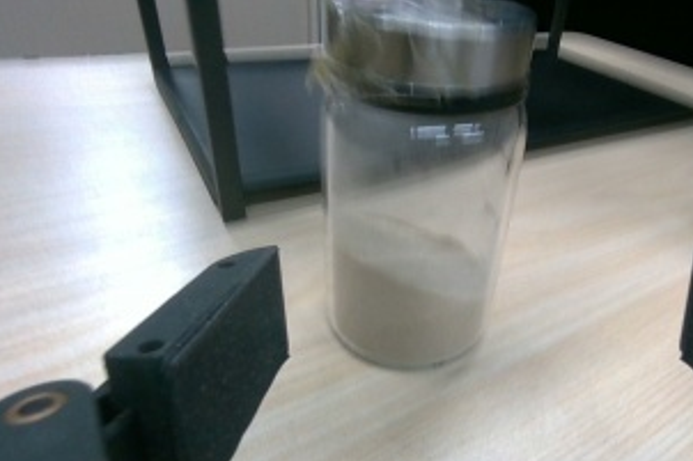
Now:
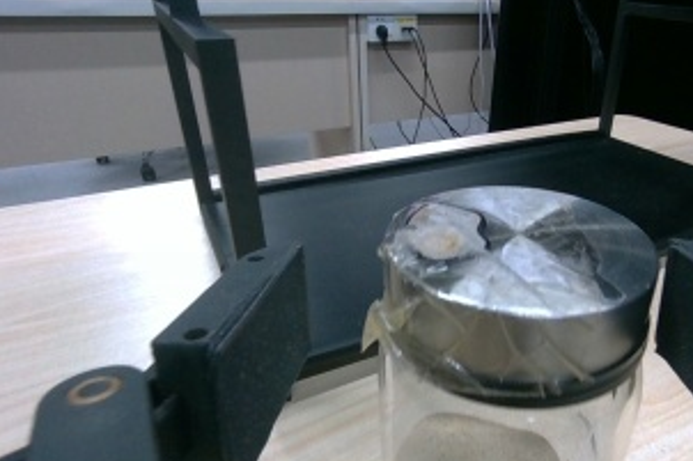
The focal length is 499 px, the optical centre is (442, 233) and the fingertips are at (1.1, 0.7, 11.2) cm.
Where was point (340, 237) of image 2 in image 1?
[298, 107]
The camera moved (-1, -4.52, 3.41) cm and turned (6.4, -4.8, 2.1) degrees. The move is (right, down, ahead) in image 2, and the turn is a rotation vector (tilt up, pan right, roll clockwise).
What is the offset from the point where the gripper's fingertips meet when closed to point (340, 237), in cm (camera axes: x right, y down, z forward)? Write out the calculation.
In image 1: (298, 107)
Lens distortion: small
Corrected for the turn = (298, 107) rotated by (-6.4, 4.8, -2.1) degrees = (342, 171)
Disparity in y = 171 - 237 = -66 px
Pixels from centre = 171 - 233 = -62 px
Depth = (focal length * move down - pixels from centre * move ahead) / disparity = (499 * (-4.52) - (-62) * 3.41) / (-66) = (-2255.48 - (-211.42)) / (-66) = -2044.06 / (-66) = 31.0 cm
Right of the camera = (x - centre x) * depth / focal length = (340 - 442) * 31.0 / 499 = -6.3 cm
Down from the camera = (y - centre y) * depth / focal length = (237 - 233) * 31.0 / 499 = 0.2 cm
Offset = (right, down, depth) - fingertips = (-6.3, 0.2, 31.0) - (1.1, 0.7, 11.2) = (-7.4, -0.5, 19.8) cm
Would the fingertips close on that exact spot? no
